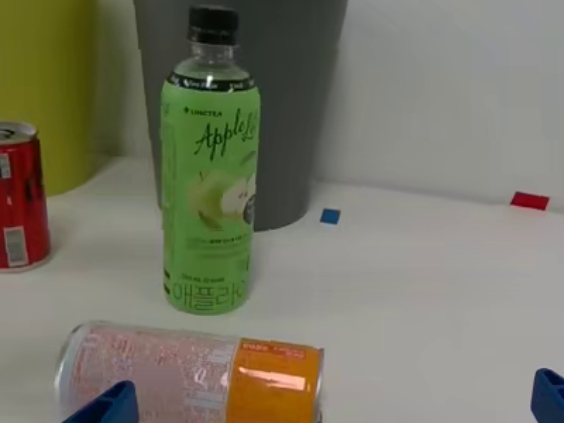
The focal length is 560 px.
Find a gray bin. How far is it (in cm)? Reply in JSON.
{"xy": [289, 40], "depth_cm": 45.6}
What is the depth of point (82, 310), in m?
0.384
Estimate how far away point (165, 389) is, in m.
0.273
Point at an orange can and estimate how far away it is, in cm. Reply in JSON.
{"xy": [176, 381], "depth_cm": 27.4}
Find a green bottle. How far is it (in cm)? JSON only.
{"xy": [210, 114], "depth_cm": 33.5}
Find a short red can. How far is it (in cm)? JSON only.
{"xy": [24, 234], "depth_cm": 40.6}
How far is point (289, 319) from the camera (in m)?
0.408
